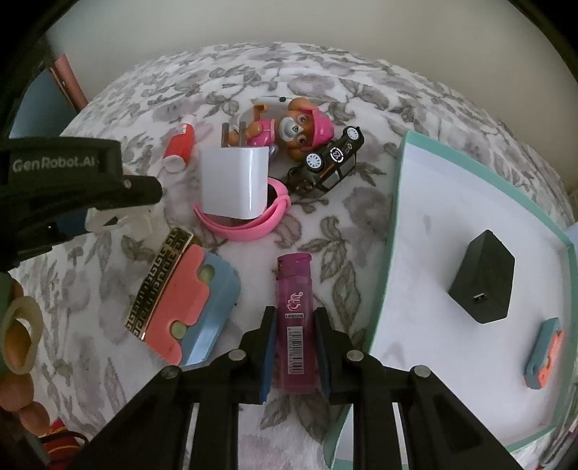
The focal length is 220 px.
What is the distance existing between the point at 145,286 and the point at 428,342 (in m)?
0.184

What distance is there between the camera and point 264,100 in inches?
6.17

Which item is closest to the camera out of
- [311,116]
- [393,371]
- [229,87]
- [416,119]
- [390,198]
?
[393,371]

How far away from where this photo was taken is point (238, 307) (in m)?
0.129

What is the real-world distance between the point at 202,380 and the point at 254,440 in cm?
7.8

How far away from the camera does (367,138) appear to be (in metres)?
0.173

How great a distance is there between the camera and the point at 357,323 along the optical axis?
0.123 m

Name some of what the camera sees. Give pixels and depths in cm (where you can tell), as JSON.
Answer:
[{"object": "pink band", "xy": [249, 226]}, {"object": "pink-and-blue case", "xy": [192, 302], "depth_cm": 11.1}, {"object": "black toy car", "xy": [331, 161], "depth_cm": 13.1}, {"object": "teal-rimmed tray", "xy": [397, 188], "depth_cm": 12.1}, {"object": "purple lighter", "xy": [293, 318], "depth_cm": 11.3}, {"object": "black charger", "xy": [482, 278], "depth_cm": 9.6}]

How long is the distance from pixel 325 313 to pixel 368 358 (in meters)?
0.039

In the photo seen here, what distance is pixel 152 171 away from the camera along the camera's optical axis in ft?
0.567

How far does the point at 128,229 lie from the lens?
152 millimetres

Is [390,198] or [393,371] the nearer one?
[393,371]

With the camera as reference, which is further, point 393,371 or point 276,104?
point 276,104

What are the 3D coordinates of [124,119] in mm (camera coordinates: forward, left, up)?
(227, 269, 216)

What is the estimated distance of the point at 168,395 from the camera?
5.2 centimetres

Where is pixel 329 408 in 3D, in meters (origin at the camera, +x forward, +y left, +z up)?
(0.106, -0.021, -0.089)

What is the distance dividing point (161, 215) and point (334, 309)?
0.147 m

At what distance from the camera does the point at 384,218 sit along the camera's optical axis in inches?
5.75
